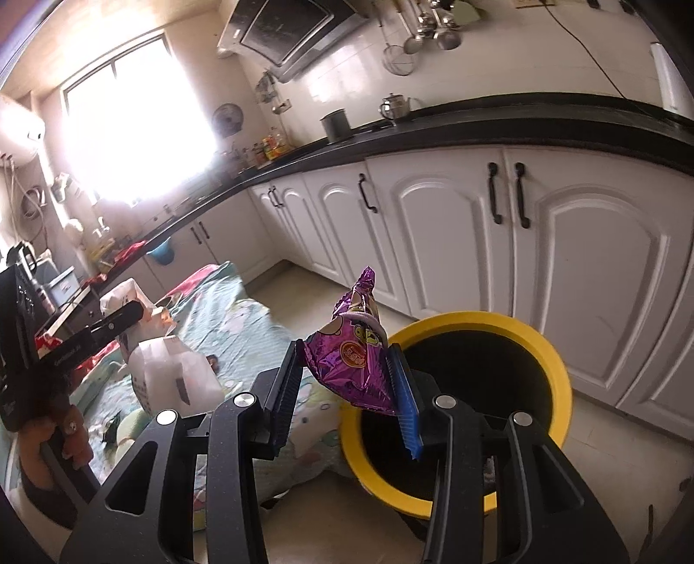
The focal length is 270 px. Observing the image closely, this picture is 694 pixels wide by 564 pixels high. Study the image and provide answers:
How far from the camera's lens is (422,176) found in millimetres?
565

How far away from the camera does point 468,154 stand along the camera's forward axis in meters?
0.436

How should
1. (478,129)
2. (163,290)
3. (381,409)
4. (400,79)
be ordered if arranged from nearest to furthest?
(381,409) < (478,129) < (400,79) < (163,290)

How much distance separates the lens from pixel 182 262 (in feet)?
4.916

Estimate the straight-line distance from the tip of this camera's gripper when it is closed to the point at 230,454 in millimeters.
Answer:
82

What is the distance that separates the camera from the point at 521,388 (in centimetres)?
29.5

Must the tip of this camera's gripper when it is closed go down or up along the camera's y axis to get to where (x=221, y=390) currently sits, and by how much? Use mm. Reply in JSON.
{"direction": "down", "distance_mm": 32}

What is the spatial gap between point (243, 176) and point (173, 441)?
2.005 metres

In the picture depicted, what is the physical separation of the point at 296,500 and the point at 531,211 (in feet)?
1.931

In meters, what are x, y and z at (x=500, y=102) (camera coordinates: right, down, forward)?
(0.564, -0.663, 0.673)

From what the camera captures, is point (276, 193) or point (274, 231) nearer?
point (276, 193)

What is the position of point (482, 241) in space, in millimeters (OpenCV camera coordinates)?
(310, -98, 538)

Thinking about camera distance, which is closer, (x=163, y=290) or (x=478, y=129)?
(x=478, y=129)

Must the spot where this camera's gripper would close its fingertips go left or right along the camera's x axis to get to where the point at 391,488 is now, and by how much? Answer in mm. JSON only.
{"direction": "right", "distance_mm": 44}

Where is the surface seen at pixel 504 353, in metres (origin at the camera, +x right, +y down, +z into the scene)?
(0.223, 0.096, 0.316)

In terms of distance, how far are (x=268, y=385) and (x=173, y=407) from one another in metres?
0.097

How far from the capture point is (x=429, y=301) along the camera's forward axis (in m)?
0.844

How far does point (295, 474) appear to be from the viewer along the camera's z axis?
0.248 meters

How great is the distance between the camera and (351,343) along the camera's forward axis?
11.6 centimetres

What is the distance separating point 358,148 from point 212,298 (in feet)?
1.756

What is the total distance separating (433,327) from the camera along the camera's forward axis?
36.3 cm

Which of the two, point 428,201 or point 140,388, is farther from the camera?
point 428,201

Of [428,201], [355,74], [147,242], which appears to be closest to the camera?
[428,201]

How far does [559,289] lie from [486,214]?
0.226 meters

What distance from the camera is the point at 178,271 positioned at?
1.494 meters

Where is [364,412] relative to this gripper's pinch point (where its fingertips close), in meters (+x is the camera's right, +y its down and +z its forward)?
(0.023, 0.124, 0.179)

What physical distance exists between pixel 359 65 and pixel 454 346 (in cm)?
137.3
